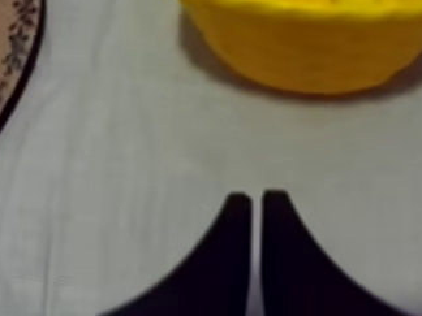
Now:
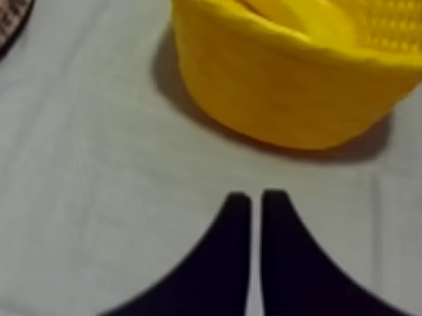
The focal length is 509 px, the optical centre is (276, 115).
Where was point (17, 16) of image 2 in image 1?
[32, 26]
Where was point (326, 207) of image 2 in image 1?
[385, 148]
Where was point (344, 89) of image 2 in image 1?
[376, 40]
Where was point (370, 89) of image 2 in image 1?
[404, 34]
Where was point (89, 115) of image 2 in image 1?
[129, 110]
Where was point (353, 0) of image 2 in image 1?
out of view
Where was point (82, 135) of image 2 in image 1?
[127, 134]
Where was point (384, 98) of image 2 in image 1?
out of view
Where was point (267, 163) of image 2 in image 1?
[318, 114]
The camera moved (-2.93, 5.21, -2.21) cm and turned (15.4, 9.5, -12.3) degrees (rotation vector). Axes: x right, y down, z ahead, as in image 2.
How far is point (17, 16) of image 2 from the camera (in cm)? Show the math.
In image 1: (32, 26)
Lens distortion: too large to triangulate
Depth ≈ 32.4 cm
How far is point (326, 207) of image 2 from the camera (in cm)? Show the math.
In image 1: (385, 148)
Lens distortion: small
Corrected for the turn = (385, 148) rotated by (-15.4, -9.5, 12.3) degrees = (278, 303)
Disparity in y = 303 - 207 = 96 px
Pixels from centre = 303 - 115 = 188 px
Depth = (focal length · move down - pixels from centre · move ahead) / disparity = (509 · 5.21 - 188 · (-2.21)) / 96 = (2651.89 - (-415.48)) / 96 = 3067.37 / 96 = 32.0 cm
